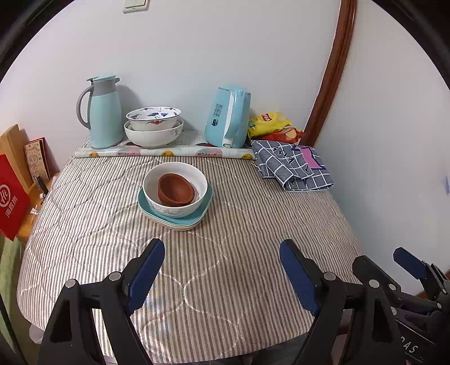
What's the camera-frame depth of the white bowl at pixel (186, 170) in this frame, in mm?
Close to 351 millimetres.
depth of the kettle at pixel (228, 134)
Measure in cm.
Approximately 48.9 centimetres.
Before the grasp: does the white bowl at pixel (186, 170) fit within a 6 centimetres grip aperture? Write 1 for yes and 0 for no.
0
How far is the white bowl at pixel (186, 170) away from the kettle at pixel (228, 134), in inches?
8.2 inches or so.
